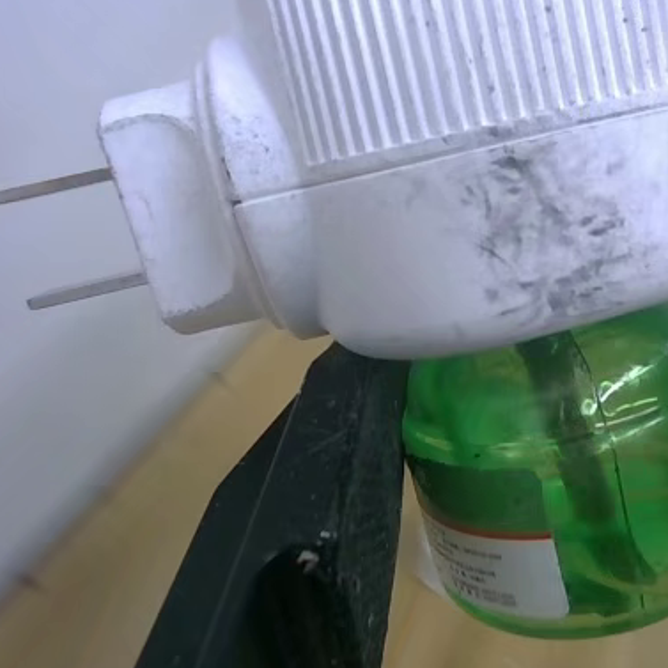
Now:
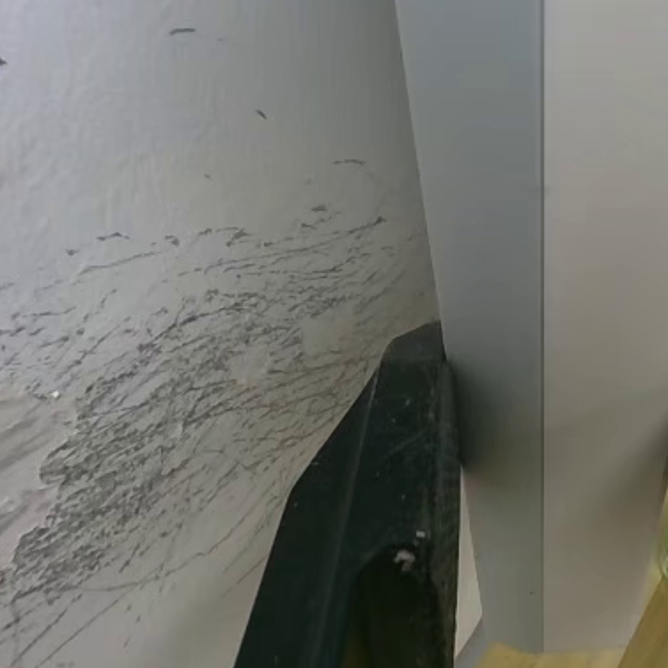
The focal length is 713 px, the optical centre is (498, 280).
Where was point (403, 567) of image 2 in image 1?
on the gripper
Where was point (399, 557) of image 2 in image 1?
on the gripper
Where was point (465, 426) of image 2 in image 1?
on the gripper
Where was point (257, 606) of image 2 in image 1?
on the gripper
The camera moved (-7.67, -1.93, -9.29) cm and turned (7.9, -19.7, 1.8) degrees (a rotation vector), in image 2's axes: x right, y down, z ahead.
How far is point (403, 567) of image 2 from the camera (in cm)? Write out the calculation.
Same point in image 1: it moves with the camera, so can't triangulate
Depth by eye ≈ 6.0 cm
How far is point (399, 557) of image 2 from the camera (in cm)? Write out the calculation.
Same point in image 1: it moves with the camera, so can't triangulate
Depth by eye ≈ 6.0 cm
